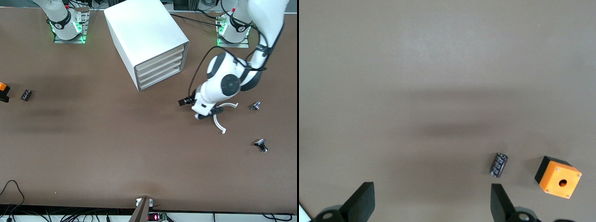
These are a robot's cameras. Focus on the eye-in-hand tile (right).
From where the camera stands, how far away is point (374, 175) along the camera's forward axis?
1.851 ft

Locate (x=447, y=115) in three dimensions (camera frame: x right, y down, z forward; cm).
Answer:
(0.1, 1.1, 52.3)

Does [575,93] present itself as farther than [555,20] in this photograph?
Yes

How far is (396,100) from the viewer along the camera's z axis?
515mm

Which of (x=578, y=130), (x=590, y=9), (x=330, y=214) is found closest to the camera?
(x=330, y=214)

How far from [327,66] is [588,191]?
0.80m

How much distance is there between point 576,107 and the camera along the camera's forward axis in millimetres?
517

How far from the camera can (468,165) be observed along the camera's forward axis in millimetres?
555

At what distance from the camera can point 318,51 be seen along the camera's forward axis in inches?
19.30

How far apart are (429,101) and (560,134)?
364 mm

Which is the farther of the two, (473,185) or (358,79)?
(473,185)

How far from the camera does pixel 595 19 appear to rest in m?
0.47

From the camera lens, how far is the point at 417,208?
0.59 metres

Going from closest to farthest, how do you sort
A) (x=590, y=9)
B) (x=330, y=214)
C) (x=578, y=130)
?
(x=330, y=214)
(x=590, y=9)
(x=578, y=130)

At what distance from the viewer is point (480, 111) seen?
521mm

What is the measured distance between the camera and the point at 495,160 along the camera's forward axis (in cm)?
53.9

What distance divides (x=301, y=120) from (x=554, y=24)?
2.255 feet

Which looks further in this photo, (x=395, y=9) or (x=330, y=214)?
(x=395, y=9)

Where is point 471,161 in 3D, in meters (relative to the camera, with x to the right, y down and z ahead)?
(0.067, 0.141, 0.552)

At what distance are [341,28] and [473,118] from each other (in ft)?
1.29

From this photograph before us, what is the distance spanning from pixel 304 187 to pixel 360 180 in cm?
17.3

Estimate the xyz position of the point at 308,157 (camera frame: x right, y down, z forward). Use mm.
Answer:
(-394, 131, 553)

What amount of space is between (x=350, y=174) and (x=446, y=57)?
0.42 metres
